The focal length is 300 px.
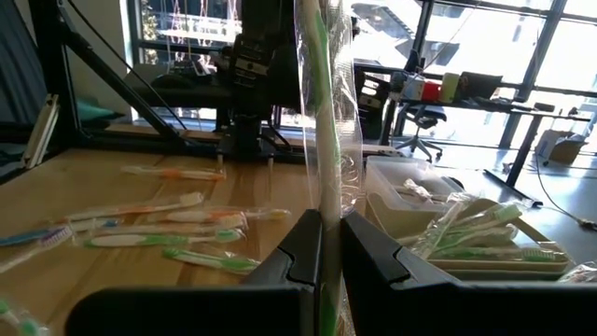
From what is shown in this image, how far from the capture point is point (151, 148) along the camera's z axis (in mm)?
642

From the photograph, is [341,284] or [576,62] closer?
[341,284]

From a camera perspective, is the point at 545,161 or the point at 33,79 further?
the point at 545,161

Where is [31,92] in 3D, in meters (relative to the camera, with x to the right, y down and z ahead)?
(-2.241, -0.617, 2.455)

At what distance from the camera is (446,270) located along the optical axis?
273 mm

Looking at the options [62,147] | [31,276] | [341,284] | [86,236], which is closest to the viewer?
[341,284]

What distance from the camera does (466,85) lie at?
7.730ft

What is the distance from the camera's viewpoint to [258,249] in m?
0.393

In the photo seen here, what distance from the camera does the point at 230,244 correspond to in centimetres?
39.6

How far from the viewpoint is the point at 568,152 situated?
3.543 metres

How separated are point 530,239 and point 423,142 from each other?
3.399 meters

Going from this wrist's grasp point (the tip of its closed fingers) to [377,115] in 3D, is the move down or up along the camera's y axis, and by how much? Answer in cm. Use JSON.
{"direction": "up", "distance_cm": 8.2}

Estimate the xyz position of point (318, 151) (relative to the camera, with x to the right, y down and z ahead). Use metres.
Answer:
(0.005, -0.006, 0.102)

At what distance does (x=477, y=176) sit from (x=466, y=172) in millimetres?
134

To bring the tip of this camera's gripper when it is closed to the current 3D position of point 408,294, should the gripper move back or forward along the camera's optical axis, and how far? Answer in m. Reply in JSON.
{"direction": "back", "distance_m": 0.056}

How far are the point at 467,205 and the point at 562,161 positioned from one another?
14.080 ft

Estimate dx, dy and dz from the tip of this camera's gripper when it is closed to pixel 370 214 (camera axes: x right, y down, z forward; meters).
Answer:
(0.070, 0.037, 0.259)

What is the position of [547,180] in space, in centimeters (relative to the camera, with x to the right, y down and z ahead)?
(255.2, 13.0, 315.5)

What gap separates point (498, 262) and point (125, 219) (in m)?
0.449

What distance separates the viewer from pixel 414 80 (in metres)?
2.226

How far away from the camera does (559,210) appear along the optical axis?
8.245ft

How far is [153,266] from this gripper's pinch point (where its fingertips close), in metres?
0.311

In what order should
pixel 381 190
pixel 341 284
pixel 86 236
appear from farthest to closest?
1. pixel 381 190
2. pixel 86 236
3. pixel 341 284

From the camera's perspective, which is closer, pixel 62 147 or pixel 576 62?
pixel 62 147

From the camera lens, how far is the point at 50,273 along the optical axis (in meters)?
0.316

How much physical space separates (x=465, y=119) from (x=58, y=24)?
3890 millimetres

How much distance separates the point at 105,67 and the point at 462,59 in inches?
149.60
